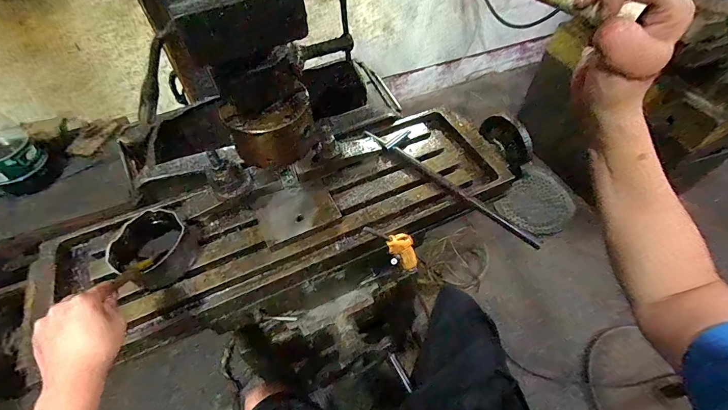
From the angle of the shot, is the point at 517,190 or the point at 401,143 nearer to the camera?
the point at 401,143

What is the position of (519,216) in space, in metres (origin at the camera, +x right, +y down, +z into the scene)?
(0.741, 0.056, 1.634)

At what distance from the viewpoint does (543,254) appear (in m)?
1.430

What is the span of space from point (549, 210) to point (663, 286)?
148.7 centimetres

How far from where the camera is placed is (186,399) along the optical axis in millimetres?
1211

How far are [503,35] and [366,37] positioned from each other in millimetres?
893

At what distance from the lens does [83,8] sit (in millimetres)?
1256

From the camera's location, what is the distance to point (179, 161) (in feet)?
2.139

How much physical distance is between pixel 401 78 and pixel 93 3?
1431 millimetres

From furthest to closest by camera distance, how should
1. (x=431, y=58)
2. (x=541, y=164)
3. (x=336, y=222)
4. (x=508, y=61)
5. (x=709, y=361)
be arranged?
(x=508, y=61) → (x=431, y=58) → (x=541, y=164) → (x=336, y=222) → (x=709, y=361)

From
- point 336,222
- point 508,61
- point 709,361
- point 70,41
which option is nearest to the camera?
point 709,361

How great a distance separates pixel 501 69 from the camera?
228.7 cm

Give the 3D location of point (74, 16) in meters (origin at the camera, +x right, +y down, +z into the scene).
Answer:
(-1.055, -0.689, 1.261)

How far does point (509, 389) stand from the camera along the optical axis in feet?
1.885

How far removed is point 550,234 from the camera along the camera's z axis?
61.55 inches

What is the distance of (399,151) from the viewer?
2.199ft

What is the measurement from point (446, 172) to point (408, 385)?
0.410 m

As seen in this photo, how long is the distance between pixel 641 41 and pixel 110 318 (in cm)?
53.7

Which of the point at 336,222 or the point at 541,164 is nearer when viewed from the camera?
the point at 336,222

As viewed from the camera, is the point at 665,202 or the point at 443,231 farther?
the point at 443,231

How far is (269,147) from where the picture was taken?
1.609 ft

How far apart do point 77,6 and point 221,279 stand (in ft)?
4.457

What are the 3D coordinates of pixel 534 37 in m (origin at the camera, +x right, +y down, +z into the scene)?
(1.077, -1.055, 2.167)
